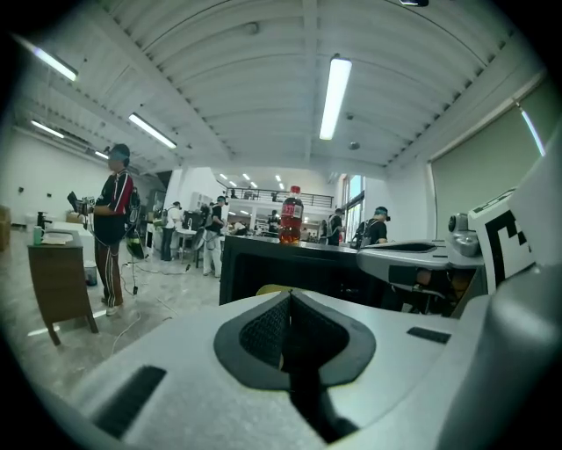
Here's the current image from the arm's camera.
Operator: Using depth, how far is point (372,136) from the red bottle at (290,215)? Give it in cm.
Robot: 258 cm.
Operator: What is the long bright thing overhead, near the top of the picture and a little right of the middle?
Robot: It is a ceiling light.
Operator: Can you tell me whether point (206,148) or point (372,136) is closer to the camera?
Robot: Point (372,136).
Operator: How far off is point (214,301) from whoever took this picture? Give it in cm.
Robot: 160 cm.
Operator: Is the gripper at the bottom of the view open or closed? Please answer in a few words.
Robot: It looks closed.
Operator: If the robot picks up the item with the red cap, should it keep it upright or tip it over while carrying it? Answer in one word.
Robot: Upright
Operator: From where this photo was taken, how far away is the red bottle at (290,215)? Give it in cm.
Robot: 34 cm.
